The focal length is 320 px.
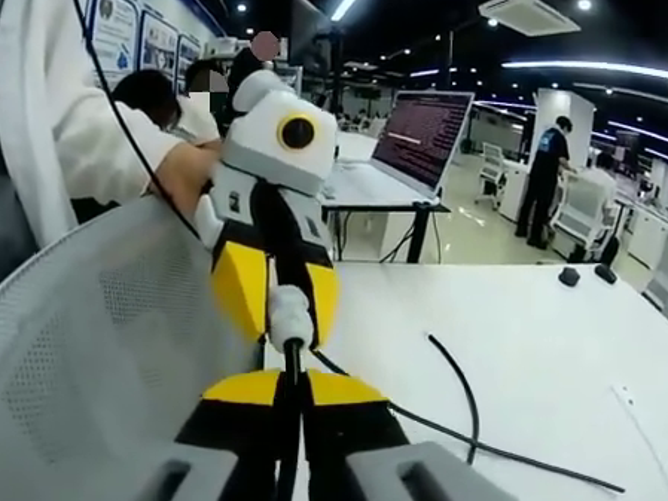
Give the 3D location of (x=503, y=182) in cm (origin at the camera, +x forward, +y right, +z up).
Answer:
(378.8, 234.5, 88.7)

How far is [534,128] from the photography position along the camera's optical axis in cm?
464.4

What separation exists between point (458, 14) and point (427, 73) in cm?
473.8

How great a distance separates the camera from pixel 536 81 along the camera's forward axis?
172.22 inches

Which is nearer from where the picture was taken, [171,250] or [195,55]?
[171,250]

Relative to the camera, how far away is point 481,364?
41.9 centimetres

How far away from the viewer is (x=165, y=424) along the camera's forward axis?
19.6 cm

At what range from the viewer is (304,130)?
20.7cm

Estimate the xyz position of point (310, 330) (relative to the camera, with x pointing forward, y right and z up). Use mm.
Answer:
(137, -10, -36)

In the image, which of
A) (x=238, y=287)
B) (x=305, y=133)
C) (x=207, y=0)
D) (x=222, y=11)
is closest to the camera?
(x=238, y=287)

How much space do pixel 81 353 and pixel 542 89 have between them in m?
6.74

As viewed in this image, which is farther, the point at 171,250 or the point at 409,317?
the point at 409,317

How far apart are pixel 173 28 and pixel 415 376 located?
328.6 cm

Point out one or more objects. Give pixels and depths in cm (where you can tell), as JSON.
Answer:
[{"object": "gland", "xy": [287, 312], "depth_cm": 14.0}, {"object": "cable", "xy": [290, 363]}]

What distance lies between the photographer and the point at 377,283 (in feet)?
1.98

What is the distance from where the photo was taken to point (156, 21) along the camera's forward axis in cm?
184.7

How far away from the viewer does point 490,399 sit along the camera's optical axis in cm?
35.7

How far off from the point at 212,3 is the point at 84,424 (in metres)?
4.36
